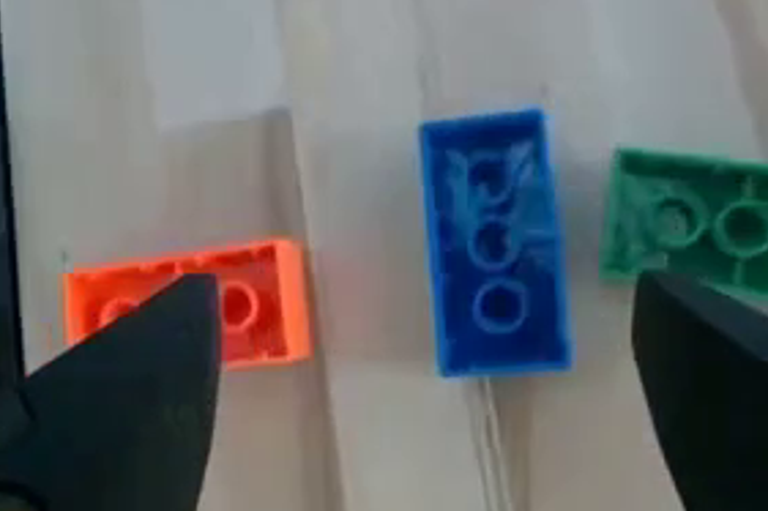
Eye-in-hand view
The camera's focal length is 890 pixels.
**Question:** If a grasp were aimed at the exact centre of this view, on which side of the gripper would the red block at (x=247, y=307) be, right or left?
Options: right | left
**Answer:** left

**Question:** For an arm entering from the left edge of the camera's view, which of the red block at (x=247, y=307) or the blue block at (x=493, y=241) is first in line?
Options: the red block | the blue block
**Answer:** the red block

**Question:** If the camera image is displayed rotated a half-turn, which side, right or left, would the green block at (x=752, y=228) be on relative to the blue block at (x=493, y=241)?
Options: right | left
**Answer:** left

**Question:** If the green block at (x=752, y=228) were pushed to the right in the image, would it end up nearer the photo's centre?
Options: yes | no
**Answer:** no

